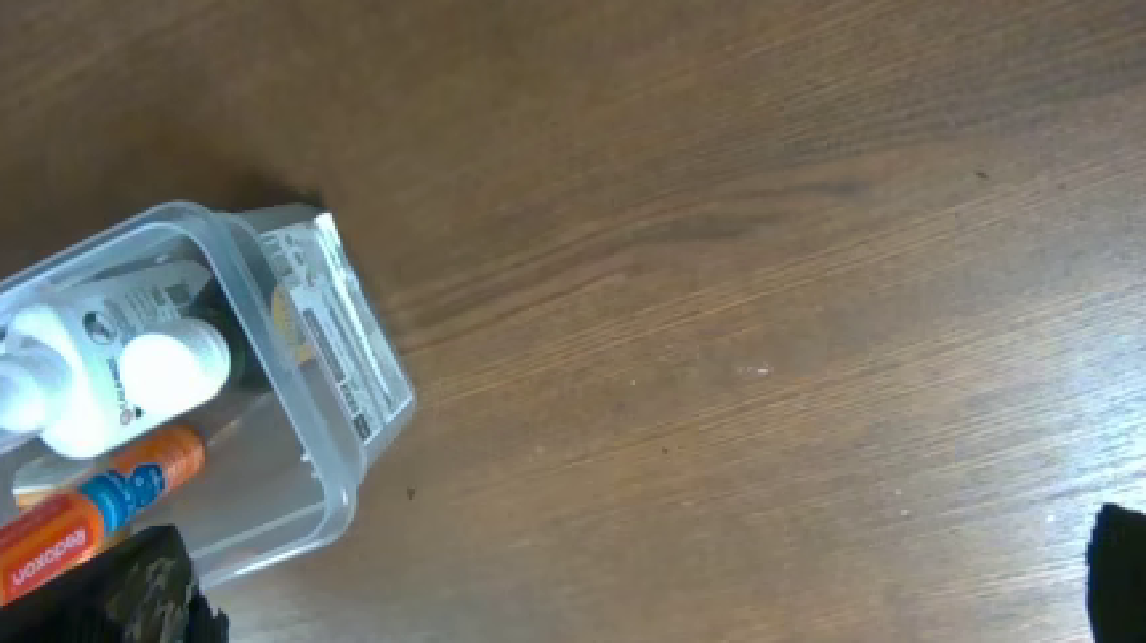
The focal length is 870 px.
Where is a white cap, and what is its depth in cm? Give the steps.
Location: (174, 362)
Opposite edges: (125, 390), (227, 344)
Size in pixels = sqrt((227 - 125)**2 + (390 - 344)**2) = 112 px
Physical size ~ 3.6 cm
Depth = focal length * physical size / size in pixels = 870 * 3.6 / 112 = 28.0 cm
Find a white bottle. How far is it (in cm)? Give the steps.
Location: (49, 389)
Opposite edges: (32, 304), (91, 455)
Size in pixels = sqrt((91 - 32)**2 + (455 - 304)**2) = 162 px
Physical size ~ 5.9 cm
Depth = focal length * physical size / size in pixels = 870 * 5.9 / 162 = 31.7 cm
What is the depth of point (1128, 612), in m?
0.083
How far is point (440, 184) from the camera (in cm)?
37.9
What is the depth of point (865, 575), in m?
0.384
